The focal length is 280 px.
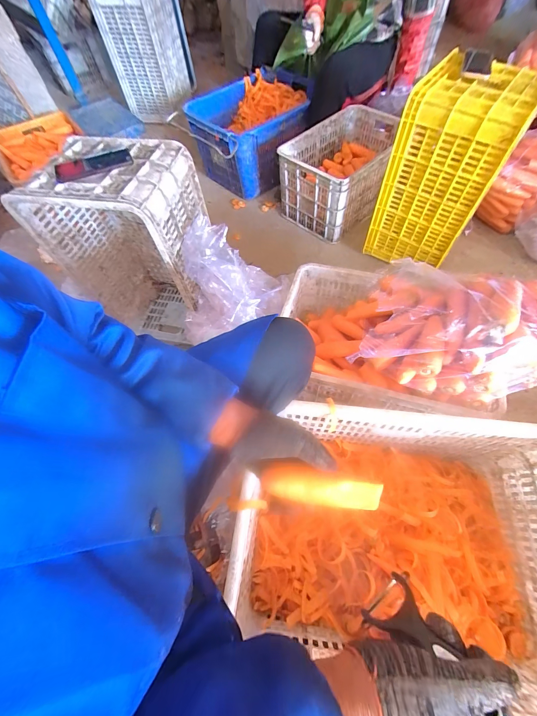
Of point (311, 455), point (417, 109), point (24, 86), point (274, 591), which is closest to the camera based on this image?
point (311, 455)

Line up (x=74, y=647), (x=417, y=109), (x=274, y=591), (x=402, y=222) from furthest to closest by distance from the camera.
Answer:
(x=402, y=222) → (x=417, y=109) → (x=274, y=591) → (x=74, y=647)

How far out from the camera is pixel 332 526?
583mm

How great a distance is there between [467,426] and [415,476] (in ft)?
0.819

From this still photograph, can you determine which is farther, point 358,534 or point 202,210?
point 202,210

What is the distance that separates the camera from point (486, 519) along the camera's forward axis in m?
0.609

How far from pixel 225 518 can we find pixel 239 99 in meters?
1.844

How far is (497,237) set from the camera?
43.93 inches

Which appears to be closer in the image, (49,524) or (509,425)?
(49,524)

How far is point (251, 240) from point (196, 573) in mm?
1367

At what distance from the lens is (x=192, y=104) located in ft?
4.229

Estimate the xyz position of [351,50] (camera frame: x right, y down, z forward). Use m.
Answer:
(0.351, -1.273, 1.216)

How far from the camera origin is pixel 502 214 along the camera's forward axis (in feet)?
3.554

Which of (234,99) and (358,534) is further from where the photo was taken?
(234,99)

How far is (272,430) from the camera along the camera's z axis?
0.324m

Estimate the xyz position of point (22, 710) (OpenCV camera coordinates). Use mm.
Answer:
(-116, 167, 126)

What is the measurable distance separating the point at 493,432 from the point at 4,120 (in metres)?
2.323

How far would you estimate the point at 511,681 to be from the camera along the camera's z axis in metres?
0.201

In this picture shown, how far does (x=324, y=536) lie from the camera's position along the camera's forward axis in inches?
22.81

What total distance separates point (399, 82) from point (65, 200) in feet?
5.164

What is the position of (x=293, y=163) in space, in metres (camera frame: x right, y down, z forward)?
(0.099, -0.742, 1.109)

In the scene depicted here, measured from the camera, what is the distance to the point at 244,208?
1401 mm

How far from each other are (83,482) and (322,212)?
1.236 meters
